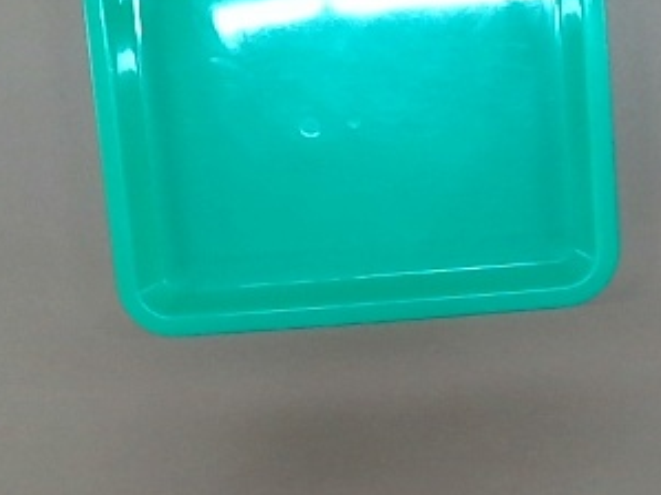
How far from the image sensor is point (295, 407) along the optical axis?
0.611 meters

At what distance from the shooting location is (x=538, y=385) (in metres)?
0.595

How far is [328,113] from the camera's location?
578 mm

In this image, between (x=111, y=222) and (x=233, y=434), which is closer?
(x=111, y=222)

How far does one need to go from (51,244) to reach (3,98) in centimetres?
10.6

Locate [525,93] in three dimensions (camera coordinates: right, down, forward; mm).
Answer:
(131, -103, 565)

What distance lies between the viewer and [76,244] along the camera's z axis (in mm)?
606

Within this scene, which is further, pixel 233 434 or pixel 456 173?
pixel 233 434

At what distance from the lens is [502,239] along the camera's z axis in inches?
22.90

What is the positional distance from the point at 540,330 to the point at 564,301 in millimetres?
40

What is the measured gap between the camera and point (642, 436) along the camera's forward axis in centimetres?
59.4

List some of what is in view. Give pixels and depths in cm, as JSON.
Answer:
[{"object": "green tray", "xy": [361, 107], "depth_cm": 57.6}]

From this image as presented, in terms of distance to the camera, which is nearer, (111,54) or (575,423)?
(111,54)

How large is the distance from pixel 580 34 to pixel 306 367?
29.1 centimetres

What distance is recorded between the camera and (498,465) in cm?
60.6

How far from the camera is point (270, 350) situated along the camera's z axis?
0.606 metres

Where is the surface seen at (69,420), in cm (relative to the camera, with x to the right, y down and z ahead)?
(-18.6, 12.3, 62.6)

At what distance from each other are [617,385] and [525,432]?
72 mm
